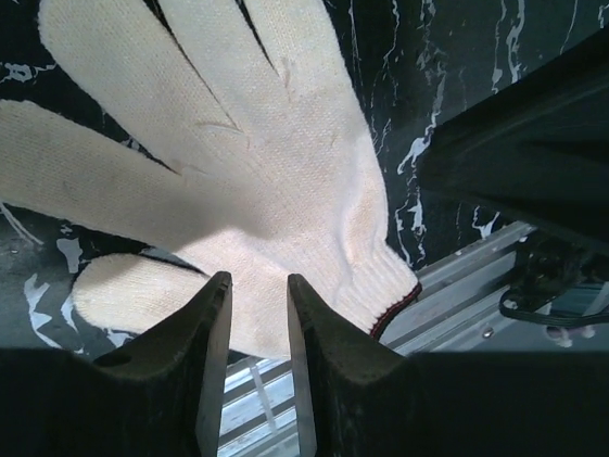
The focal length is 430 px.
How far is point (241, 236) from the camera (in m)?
0.17
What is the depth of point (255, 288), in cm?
18.4
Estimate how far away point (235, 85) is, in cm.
14.6
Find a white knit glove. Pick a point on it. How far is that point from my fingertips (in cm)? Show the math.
Where the fingertips would meet: pixel (258, 282), depth ≈ 14.9 cm
White knit glove: pixel (270, 192), depth ≈ 16.6 cm
Ahead = object depth − fingertip depth = 16.6 − 14.9 = 1.7 cm
Right of the fingertips ≈ 0.5 cm
Down from the fingertips ≈ -3.3 cm
Total distance = √(ahead² + right² + down²) = √(1.7² + 0.5² + (-3.3)²) = 3.7 cm
